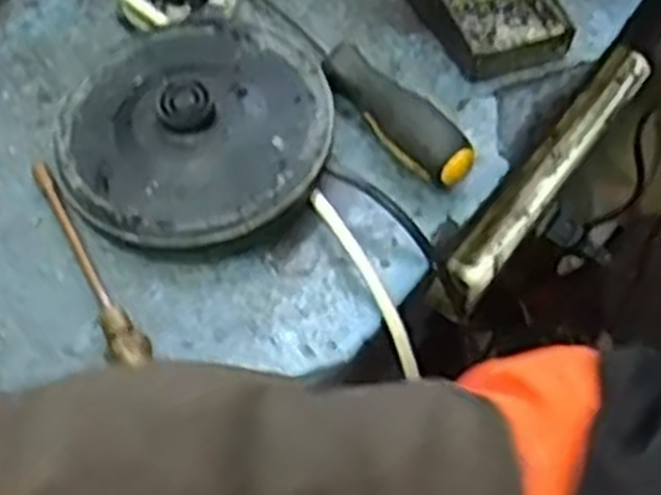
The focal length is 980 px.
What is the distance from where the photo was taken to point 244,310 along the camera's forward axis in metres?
0.483

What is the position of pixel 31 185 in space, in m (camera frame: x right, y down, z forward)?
(-0.159, -0.033, 0.513)

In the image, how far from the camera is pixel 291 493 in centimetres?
32.6

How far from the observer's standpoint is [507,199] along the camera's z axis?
0.566 metres

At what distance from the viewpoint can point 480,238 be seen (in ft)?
1.825

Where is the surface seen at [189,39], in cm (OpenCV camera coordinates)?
(-8.0, -11.8, 55.4)

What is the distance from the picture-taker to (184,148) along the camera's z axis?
50.7cm

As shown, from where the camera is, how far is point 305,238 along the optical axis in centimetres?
50.7

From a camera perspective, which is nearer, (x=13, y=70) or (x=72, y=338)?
(x=72, y=338)

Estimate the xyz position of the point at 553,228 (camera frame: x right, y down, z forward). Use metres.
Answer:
(0.130, -0.011, 0.590)

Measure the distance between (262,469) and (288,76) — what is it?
0.860ft

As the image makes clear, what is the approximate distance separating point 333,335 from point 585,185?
101.5 centimetres

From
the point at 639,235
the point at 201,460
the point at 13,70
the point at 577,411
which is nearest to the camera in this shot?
the point at 201,460

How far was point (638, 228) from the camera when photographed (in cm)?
155.4

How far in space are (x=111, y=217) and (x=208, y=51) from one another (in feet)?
0.382

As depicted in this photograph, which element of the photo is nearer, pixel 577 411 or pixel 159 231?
pixel 577 411

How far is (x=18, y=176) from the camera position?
1.695 ft

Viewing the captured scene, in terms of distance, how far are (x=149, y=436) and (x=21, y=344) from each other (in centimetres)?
17.9

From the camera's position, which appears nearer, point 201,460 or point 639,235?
point 201,460

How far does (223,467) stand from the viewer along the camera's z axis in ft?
1.031

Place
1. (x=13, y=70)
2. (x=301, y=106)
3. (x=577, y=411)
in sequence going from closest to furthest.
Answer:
1. (x=577, y=411)
2. (x=301, y=106)
3. (x=13, y=70)

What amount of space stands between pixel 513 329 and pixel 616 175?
259 mm

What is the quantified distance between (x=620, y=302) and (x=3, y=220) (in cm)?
123.4
